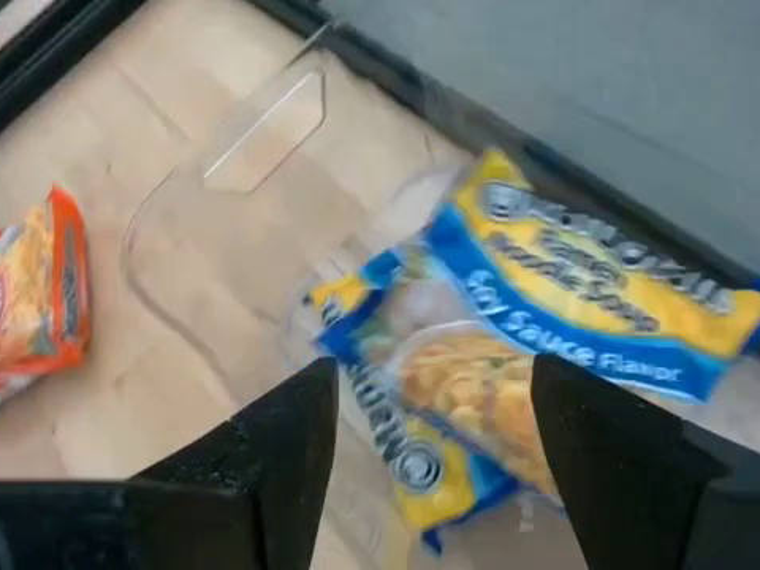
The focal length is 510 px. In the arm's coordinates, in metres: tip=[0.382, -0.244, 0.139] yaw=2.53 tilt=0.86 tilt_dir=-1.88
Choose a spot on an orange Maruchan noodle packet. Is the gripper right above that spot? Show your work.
Orange Maruchan noodle packet: pixel (13, 322)
Spot straight below the gripper: (485, 430)
Gap right in the picture ≈ -0.279 m
Gap up in the picture ≈ 0.082 m
Picture right, in the arm's axes = (cos(yaw), sin(yaw)) = (cos(2.53), sin(2.53)) = (-0.819, 0.574)
Picture up, in the arm's axes = (-sin(yaw), cos(yaw)) = (-0.574, -0.819)
Move = gap right * picture right + gap up * picture up = -0.279 * (-0.819, 0.574) + 0.082 * (-0.574, -0.819) = (0.181, -0.227) m
Target = tip + move = (0.382, -0.244) + (0.181, -0.227) = (0.563, -0.471) m
Length of the move = sqrt(0.181^2 + (-0.227)^2) = 0.290 m
Lined up (within 0.02 m)? 0.290 >= 0.02, so no
